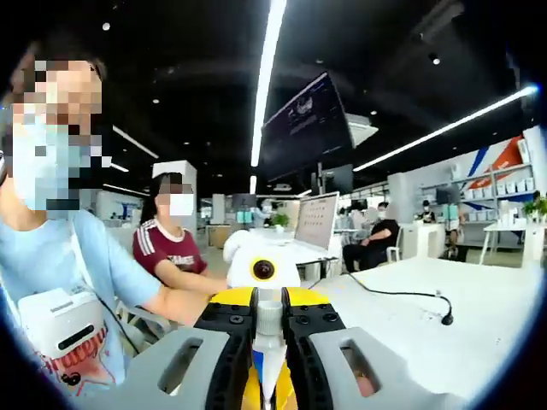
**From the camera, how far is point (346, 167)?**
1.942 m.

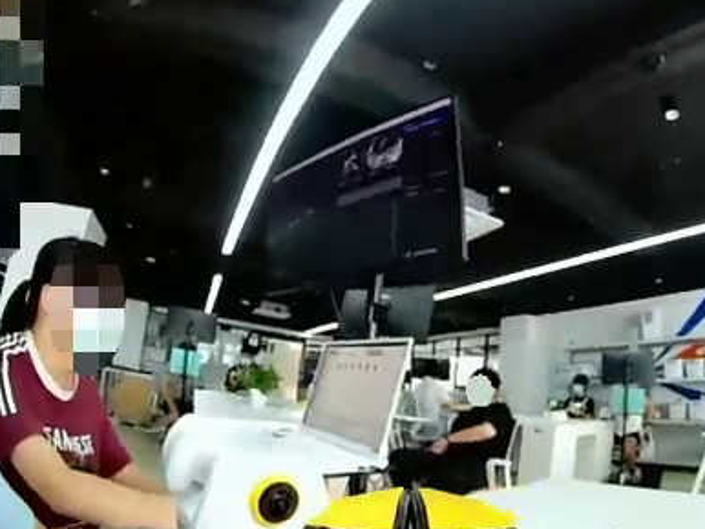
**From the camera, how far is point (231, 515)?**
0.140 m.

